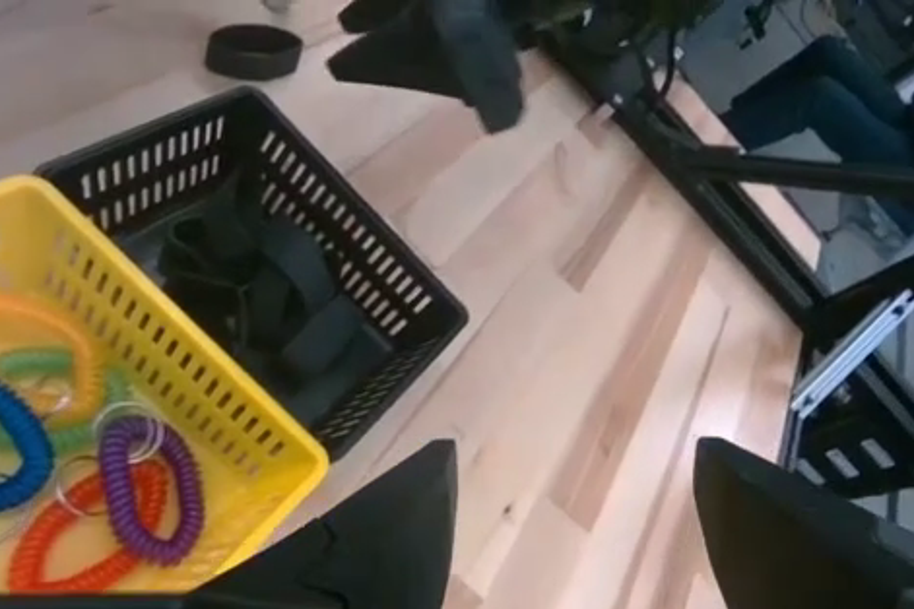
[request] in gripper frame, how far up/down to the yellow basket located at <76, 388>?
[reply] 4.0 cm down
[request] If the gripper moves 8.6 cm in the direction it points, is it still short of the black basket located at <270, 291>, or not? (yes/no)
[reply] yes
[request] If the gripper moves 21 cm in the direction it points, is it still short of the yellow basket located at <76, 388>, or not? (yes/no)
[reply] no
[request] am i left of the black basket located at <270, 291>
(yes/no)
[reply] no
